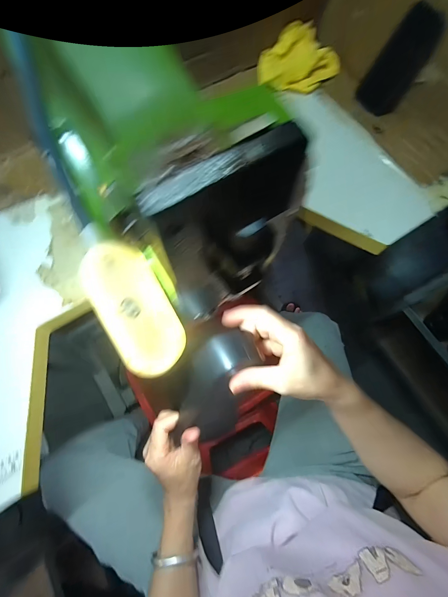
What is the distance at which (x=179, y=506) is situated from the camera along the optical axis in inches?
13.22

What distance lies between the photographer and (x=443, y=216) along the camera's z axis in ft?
4.277

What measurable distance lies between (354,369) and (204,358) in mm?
1073

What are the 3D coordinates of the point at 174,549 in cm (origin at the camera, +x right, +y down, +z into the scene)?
(-6.1, 30.9, 32.8)

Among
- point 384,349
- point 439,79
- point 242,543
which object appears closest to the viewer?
point 242,543

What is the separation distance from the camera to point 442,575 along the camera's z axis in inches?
8.26

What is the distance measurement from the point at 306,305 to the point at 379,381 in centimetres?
44.6

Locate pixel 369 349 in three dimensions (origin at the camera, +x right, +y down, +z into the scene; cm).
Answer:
(56.5, 19.8, 103.1)

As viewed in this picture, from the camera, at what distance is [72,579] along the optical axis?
644 millimetres

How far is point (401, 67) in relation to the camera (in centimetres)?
53.8

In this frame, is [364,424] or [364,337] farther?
[364,337]

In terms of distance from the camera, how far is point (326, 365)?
272mm

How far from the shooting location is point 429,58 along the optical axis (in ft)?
1.668

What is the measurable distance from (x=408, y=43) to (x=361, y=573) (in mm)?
814

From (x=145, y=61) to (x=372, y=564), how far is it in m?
0.406

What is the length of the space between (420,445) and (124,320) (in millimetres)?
372

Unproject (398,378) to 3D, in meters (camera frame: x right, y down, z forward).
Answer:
(0.645, 0.296, 0.986)

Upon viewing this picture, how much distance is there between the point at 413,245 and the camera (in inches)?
56.70

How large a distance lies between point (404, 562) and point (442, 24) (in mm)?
783

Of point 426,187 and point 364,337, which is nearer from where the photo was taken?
point 426,187

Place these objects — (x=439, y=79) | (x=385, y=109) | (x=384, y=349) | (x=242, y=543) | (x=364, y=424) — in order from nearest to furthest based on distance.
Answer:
(x=364, y=424) < (x=242, y=543) < (x=439, y=79) < (x=385, y=109) < (x=384, y=349)

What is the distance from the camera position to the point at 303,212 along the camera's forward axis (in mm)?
545

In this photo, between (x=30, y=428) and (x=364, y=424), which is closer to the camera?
(x=364, y=424)
